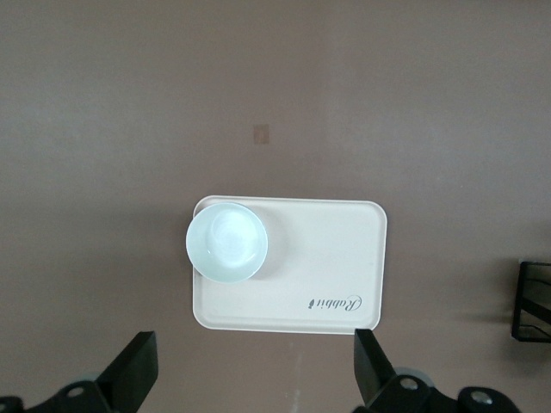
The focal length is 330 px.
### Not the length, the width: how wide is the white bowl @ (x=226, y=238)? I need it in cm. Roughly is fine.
Probably around 12 centimetres.

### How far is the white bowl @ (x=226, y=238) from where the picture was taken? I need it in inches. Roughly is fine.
21 inches.

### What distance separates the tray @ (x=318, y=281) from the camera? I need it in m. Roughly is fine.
0.55 metres from the camera.

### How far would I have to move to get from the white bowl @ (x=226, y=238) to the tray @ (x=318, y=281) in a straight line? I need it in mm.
The distance is about 165 millimetres.

